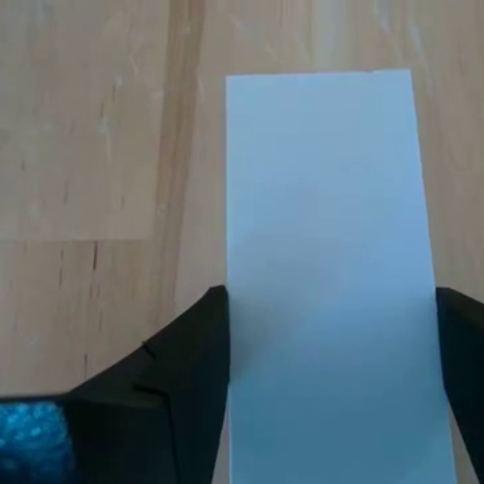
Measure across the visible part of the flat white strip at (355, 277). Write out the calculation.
True size ≈ 4.7 cm
Endpoints: (227, 281), (434, 276)
Size in the image = √((434 − 227)² + (281 − 276)²) = 207 px
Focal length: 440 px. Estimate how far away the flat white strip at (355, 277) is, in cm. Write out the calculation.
Distance from the camera = focal length × true size / size in the image = 440 × 4.7 / 207 = 10.0 cm
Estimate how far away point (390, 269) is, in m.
0.099
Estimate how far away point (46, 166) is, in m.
0.120
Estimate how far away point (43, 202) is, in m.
0.118
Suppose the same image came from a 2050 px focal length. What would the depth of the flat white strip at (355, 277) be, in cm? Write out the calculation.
Distance from the camera = focal length × true size / size in the image = 2050 × 4.7 / 207 = 46.5 cm
